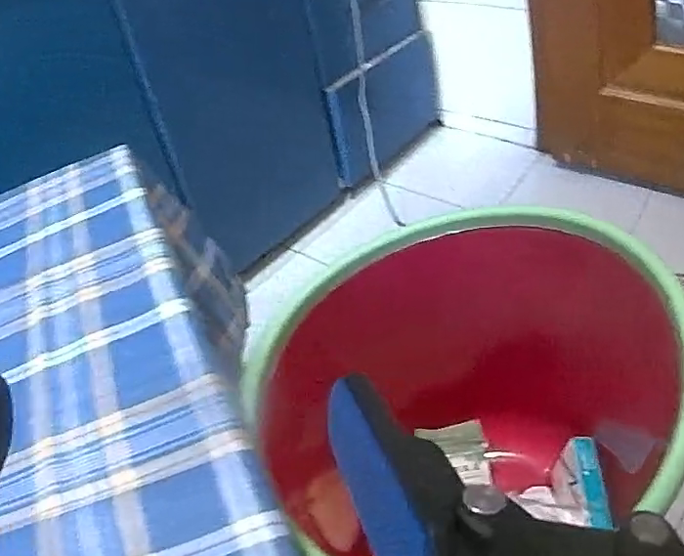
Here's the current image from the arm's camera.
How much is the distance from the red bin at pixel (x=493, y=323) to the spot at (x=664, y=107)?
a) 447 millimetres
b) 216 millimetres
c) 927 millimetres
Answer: c) 927 millimetres
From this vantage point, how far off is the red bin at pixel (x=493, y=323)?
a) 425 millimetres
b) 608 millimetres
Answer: a) 425 millimetres
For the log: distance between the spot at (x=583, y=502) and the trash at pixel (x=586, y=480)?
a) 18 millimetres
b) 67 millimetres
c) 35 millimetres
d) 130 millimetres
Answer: a) 18 millimetres
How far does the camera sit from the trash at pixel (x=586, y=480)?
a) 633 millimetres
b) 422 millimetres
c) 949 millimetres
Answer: b) 422 millimetres
